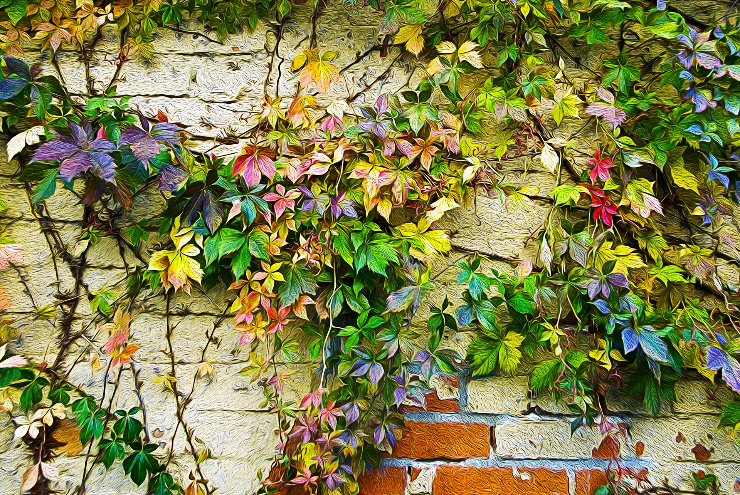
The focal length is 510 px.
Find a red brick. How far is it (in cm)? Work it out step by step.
Position in the image: (498, 482)
Endpoints: (434, 480), (567, 483)
Size in the image = √((567 − 434)² + (483 − 480)²) = 133 px
Physical size ≈ 21.6 cm
Distance = focal length × physical size ÷ size in the image = 510 × 21.6 ÷ 133 = 82.8 cm
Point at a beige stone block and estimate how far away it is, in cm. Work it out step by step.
Position in the image: (544, 440)
Endpoints: (494, 438), (600, 442)
Size in the image = √((600 − 494)² + (442 − 438)²) = 106 px
Physical size ≈ 17.3 cm
Distance = focal length × physical size ÷ size in the image = 510 × 17.3 ÷ 106 = 83.2 cm
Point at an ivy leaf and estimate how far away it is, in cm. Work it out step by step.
Position in the image: (495, 352)
Endpoints: (468, 359), (523, 339)
Size in the image = √((523 − 468)² + (359 − 339)²) = 59 px
Physical size ≈ 9.5 cm
Distance = focal length × physical size ÷ size in the image = 510 × 9.5 ÷ 59 = 82.1 cm
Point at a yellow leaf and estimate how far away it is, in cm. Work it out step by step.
Position in the image: (319, 69)
Endpoints: (311, 48), (326, 91)
Size in the image = √((326 − 311)² + (91 − 48)²) = 46 px
Physical size ≈ 7.8 cm
Distance = focal length × physical size ÷ size in the image = 510 × 7.8 ÷ 46 = 86.5 cm
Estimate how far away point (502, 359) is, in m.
0.830
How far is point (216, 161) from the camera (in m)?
0.850
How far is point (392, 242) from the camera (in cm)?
82.2
